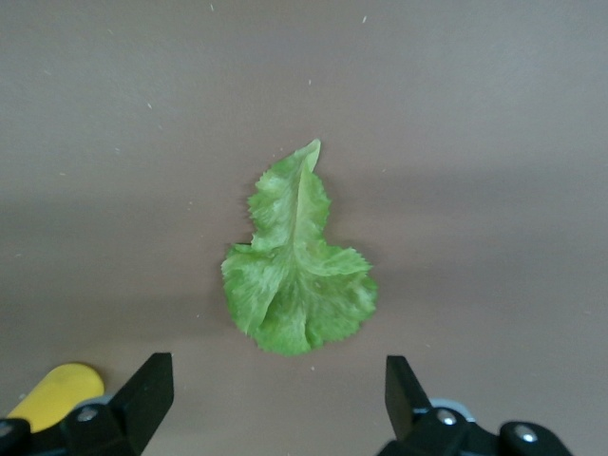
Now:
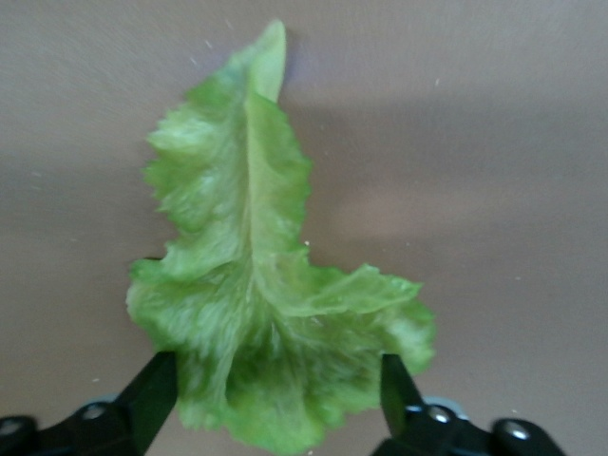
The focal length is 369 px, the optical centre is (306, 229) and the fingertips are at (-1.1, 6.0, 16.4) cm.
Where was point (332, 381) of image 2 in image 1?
[321, 317]
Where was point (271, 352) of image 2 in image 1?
[293, 297]
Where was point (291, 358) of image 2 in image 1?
[302, 301]
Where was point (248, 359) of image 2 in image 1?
[279, 299]
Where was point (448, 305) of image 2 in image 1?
[387, 280]
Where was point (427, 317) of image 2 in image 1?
[373, 287]
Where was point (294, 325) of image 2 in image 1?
[306, 284]
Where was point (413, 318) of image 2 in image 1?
[366, 287]
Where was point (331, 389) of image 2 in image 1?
[319, 323]
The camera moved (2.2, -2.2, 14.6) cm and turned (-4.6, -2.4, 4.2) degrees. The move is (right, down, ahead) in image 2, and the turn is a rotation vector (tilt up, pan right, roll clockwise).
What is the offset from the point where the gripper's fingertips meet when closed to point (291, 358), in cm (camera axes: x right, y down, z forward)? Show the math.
Match in image 1: (302, 301)
Lens distortion: small
Corrected for the turn = (302, 301) rotated by (4.6, 2.4, -4.2) degrees = (322, 270)
Shift in y = 270 − 358 = -88 px
Pixels from centre = 270 − 229 = 41 px
Depth = (focal length × move down − pixels from centre × move ahead) ÷ shift = (369 × (-2.2) − 41 × 14.6) ÷ (-88) = (-811.8 − 598.6) ÷ (-88) = -1410.4 ÷ (-88) = 16.0 cm
Right of the camera = (x − centre x) × depth ÷ focal length = (291 − 306) × 16.0 ÷ 369 = -0.7 cm
Down from the camera = (y − centre y) × depth ÷ focal length = (358 − 229) × 16.0 ÷ 369 = 5.6 cm
From the fingertips = (right, down, depth) − fingertips = (-0.7, 5.6, 16.0) − (-1.1, 6.0, 16.4) = (0.4, -0.4, -0.4) cm
Between the fingers? yes
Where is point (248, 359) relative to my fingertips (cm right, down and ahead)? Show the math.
Match in image 1: (279, 299)
Lens distortion: small
Corrected for the turn = (279, 299) rotated by (4.6, 2.4, -4.2) degrees = (299, 270)
Shift in y = 270 − 359 = -89 px
Pixels from centre = 270 − 229 = 41 px
Depth = (focal length × move down − pixels from centre × move ahead) ÷ shift = (369 × (-2.2) − 41 × 14.6) ÷ (-89) = (-811.8 − 598.6) ÷ (-89) = -1410.4 ÷ (-89) = 15.8 cm
Right of the camera = (x − centre x) × depth ÷ focal length = (248 − 306) × 15.8 ÷ 369 = -2.5 cm
Down from the camera = (y − centre y) × depth ÷ focal length = (359 − 229) × 15.8 ÷ 369 = 5.6 cm
From the fingertips = (right, down, depth) − fingertips = (-2.5, 5.6, 15.8) − (-1.1, 6.0, 16.4) = (-1.4, -0.4, -0.6) cm
Between the fingers? yes
